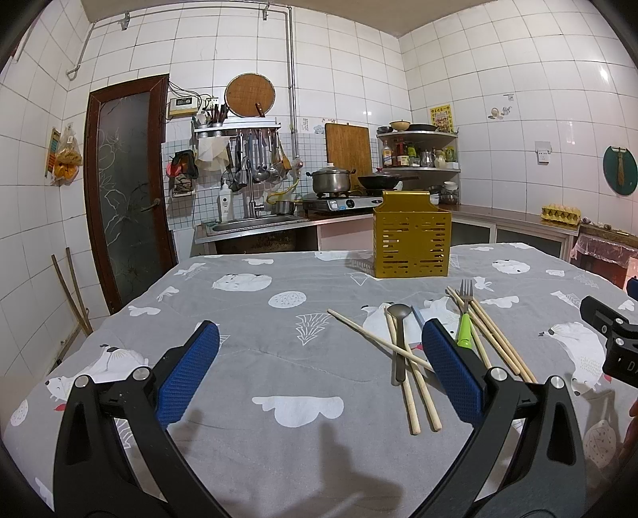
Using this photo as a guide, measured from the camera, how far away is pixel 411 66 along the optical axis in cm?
192.5

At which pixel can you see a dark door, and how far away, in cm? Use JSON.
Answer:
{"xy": [128, 191], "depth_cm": 123.3}

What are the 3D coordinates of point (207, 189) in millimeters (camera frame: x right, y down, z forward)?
(-739, -429, 1484)

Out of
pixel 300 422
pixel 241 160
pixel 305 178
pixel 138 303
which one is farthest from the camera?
pixel 305 178

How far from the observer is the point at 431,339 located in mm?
96

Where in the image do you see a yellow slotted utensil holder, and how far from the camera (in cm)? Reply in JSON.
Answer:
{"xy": [412, 234], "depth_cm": 43.9}

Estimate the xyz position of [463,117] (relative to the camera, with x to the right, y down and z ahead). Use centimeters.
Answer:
(127.7, -121.0, 166.2)

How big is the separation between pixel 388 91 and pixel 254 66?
132.8cm

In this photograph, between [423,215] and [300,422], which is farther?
[423,215]

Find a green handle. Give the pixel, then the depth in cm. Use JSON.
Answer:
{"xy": [465, 315], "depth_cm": 28.2}

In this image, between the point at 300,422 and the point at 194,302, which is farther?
the point at 194,302

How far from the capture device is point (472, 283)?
395mm

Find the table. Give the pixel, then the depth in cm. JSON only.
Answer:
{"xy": [279, 358], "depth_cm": 25.1}

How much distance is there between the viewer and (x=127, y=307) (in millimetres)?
336

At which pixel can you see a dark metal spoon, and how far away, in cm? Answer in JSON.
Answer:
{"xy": [399, 319], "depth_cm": 30.9}

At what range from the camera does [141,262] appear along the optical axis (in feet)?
4.52

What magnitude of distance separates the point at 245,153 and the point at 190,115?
1.622 feet

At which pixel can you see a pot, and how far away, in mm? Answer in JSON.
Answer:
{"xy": [331, 181], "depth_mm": 1467}

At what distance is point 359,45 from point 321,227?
1960mm

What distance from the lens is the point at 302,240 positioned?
1.36m

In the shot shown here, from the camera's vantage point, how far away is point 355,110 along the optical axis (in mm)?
1862

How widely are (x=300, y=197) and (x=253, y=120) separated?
2.179 feet

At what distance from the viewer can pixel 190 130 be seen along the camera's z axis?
1325mm
